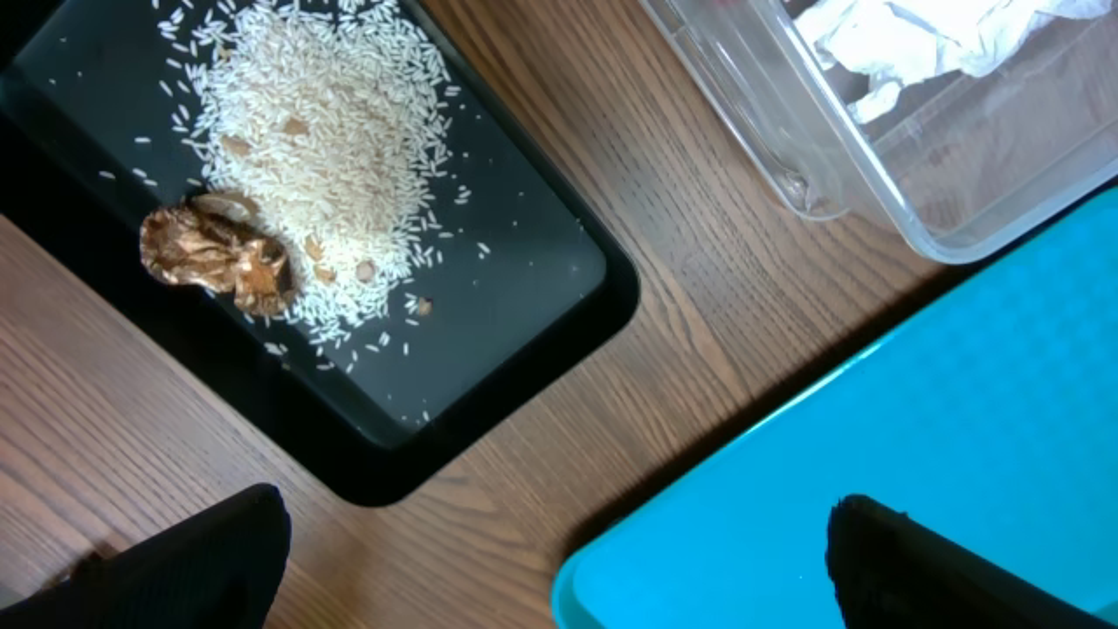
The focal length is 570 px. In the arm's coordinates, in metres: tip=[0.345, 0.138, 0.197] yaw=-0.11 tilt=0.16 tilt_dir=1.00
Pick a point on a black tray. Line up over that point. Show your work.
Black tray: at (533, 304)
Where the gripper would land: (532, 259)
Error right in the picture ≈ 0.001 m
Error up in the picture ≈ -0.024 m
Picture right, in the arm's axes = (cos(yaw), sin(yaw)) = (cos(-0.11), sin(-0.11)) = (0.994, -0.110)
Picture up, in the arm's axes = (-sin(yaw), cos(yaw)) = (0.110, 0.994)
Move = error right × picture right + error up × picture up = 0.001 × (0.994, -0.110) + (-0.024) × (0.110, 0.994) = (-0.002, -0.024) m
Goal = tip + move = (0.345, 0.138) + (-0.002, -0.024) = (0.343, 0.114) m
Distance to move = √((-0.002)² + (-0.024)²) = 0.024 m
Already lined up (within 0.02 m)? 0.024 ≥ 0.02, so no
